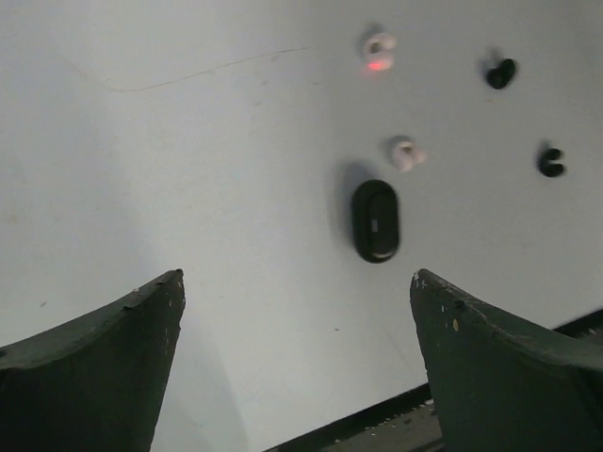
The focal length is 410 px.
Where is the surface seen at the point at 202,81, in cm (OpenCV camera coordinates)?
(-6.9, -10.1, 28.2)

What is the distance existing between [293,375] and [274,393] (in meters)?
0.021

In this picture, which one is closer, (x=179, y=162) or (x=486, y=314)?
(x=486, y=314)

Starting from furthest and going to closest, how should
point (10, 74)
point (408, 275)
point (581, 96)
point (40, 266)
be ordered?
point (581, 96) > point (408, 275) > point (40, 266) > point (10, 74)

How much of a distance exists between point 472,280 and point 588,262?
148 millimetres

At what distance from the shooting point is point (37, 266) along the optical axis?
268 millimetres

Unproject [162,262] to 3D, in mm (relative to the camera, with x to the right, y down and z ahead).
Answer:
(-101, 26, 293)

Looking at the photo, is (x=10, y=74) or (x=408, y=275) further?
(x=408, y=275)

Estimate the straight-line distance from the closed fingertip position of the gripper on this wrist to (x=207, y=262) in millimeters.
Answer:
168

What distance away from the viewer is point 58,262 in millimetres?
272

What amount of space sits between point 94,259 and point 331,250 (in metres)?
0.175

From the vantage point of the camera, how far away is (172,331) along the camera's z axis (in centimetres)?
14.1

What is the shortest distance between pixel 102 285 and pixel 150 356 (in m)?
0.190

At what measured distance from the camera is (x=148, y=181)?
0.281 m

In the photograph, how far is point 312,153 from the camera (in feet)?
1.029

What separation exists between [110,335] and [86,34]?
0.240 m

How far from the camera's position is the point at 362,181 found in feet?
1.083

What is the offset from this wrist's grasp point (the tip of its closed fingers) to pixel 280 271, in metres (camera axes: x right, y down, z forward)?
(-0.014, 0.017, 0.172)

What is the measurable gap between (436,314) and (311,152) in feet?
0.705

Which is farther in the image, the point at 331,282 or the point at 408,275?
the point at 408,275

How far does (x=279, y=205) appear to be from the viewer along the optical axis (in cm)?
31.2

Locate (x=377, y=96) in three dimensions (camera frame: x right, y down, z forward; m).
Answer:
(0.060, -0.103, 0.322)

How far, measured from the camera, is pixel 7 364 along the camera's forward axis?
0.223 ft

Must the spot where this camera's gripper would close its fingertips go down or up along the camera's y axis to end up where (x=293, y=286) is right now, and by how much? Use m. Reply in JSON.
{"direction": "down", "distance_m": 0.030}

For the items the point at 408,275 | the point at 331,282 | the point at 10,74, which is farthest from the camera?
the point at 408,275

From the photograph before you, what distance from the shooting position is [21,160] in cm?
25.6

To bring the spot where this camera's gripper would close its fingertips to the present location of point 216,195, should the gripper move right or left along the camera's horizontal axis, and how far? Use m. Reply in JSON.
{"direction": "left", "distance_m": 0.060}
